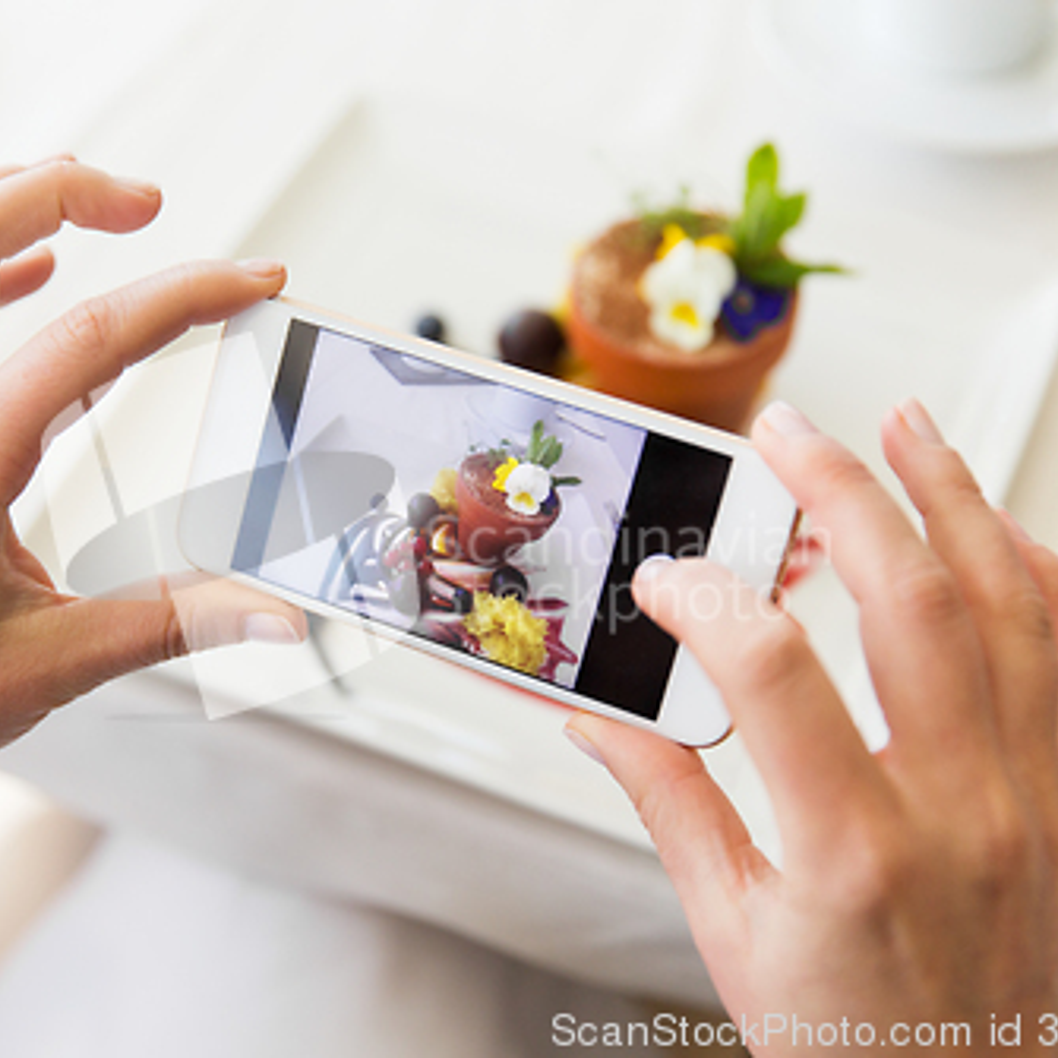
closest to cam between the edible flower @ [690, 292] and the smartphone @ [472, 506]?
The smartphone.
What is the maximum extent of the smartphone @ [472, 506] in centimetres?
13cm.
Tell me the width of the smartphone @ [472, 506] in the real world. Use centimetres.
6cm.
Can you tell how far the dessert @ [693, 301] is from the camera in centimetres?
38cm.
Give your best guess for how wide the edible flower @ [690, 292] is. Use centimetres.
3cm.
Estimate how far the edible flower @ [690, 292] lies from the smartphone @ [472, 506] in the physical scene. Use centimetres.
11cm.
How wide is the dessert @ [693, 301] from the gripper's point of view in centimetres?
7cm.
